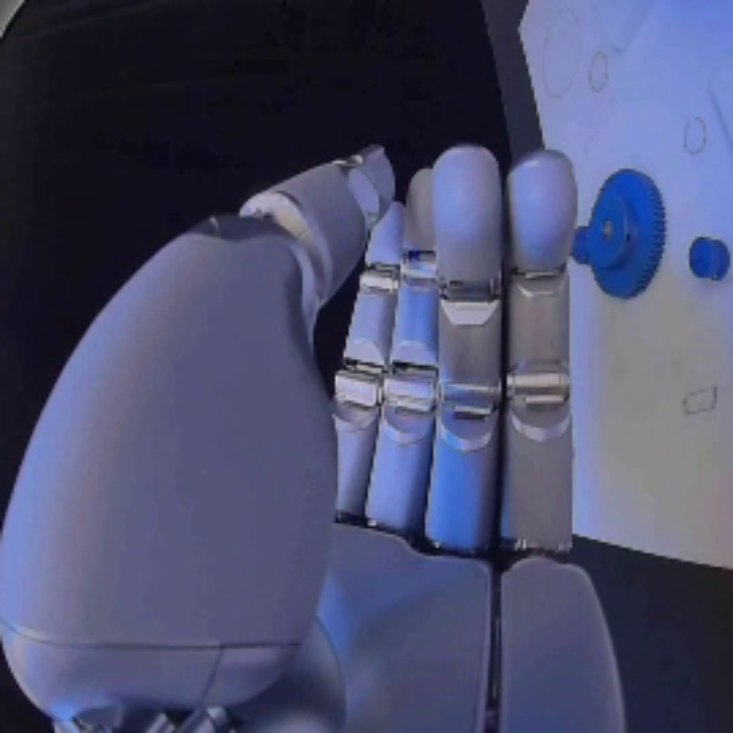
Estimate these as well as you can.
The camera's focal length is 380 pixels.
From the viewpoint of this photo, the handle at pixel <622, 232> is 0.184 m away.
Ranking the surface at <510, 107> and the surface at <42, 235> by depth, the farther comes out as the surface at <42, 235>.
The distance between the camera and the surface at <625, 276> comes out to 0.195 m.
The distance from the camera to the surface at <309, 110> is 0.715 m.
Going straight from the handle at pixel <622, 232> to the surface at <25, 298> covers 1.068 m.
